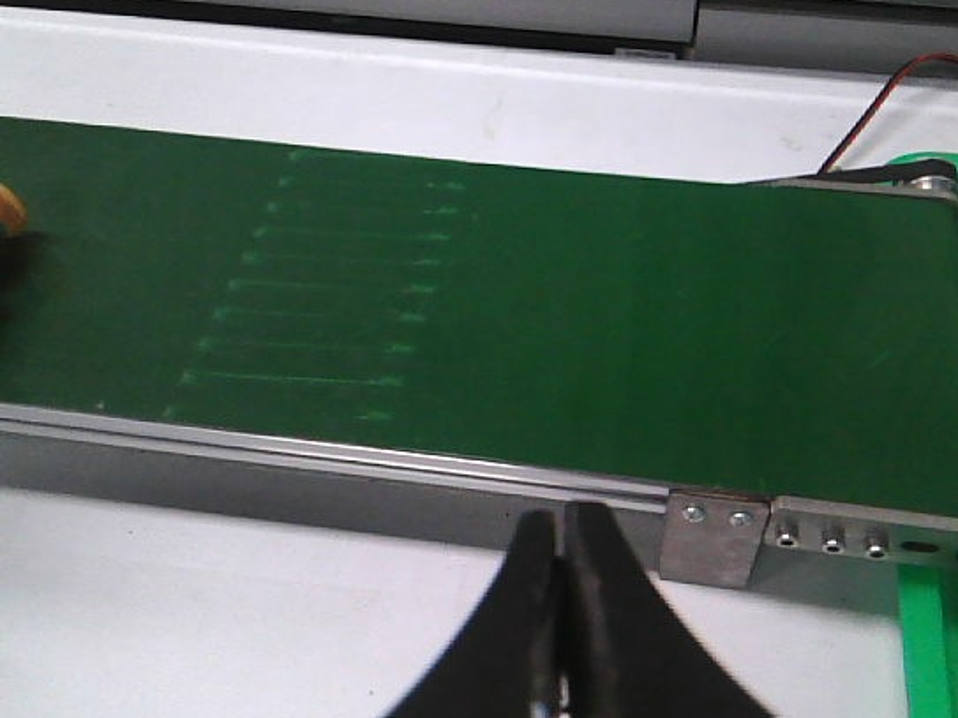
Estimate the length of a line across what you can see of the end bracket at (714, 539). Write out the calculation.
Real span ~ 3.3 cm
Edges: (663, 531), (759, 547)
Span in pixels = sqrt((759 - 663)**2 + (547 - 531)**2) = 97 px
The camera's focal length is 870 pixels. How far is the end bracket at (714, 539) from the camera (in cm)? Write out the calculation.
Distance = focal length * real span / span in pixels = 870 * 3.3 / 97 = 29.6 cm
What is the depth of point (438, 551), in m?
0.347
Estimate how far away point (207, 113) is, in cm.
51.4
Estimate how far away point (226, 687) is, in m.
0.315
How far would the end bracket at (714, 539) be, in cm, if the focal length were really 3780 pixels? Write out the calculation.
Distance = focal length * real span / span in pixels = 3780 * 3.3 / 97 = 128.6 cm
